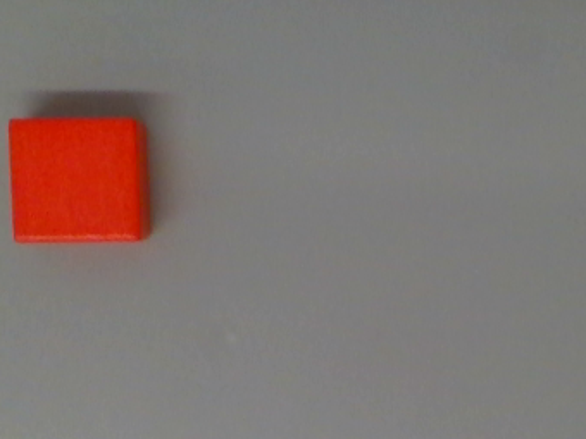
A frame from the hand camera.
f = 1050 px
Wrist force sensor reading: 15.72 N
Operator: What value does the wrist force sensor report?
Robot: The wrist force sensor reports 15.72 N.
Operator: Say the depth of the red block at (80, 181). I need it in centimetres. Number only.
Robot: 38.5
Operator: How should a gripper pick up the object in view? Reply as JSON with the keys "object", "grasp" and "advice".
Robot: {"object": "red block", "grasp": "pinch two opposite flat sides from above", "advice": "centre the gripper over the block first, then close the fingers evenly and lift straight up"}
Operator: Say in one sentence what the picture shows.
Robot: The picture shows a red block resting on a plain grey surface, seen from above.
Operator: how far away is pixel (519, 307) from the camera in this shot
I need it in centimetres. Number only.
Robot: 40.0
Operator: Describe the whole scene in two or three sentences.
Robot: A single bright red block with slightly rounded edges sits on a plain grey surface, toward the left side of the view. A soft shadow falls around it, and the rest of the surface is empty.
